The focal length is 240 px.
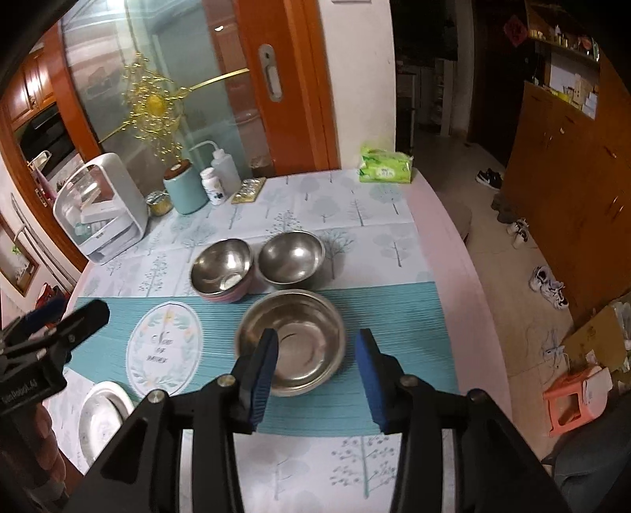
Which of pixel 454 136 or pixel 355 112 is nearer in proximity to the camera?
pixel 355 112

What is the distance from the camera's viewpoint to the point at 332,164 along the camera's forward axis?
62.2cm

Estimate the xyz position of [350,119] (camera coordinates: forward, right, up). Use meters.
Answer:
(0.517, 0.086, 0.384)

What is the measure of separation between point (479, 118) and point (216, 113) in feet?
9.92

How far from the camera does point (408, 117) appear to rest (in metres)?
1.76

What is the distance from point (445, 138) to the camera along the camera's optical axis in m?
2.30

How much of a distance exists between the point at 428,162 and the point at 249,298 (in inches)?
86.60

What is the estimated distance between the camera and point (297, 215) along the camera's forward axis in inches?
20.52

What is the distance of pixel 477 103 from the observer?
184.3 cm

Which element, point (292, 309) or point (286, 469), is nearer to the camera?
point (286, 469)

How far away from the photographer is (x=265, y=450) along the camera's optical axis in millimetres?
252

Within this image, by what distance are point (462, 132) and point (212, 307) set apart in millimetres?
3401

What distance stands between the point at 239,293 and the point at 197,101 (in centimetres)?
55.4

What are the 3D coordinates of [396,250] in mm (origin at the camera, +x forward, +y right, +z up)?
(424, 147, 39)

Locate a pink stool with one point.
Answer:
[576, 399]

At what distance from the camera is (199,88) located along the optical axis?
1.481 feet

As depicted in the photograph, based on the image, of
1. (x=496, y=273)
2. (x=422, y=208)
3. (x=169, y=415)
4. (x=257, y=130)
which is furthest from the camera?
(x=496, y=273)

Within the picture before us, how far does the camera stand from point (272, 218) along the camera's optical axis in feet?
1.74

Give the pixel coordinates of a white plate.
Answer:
(103, 420)
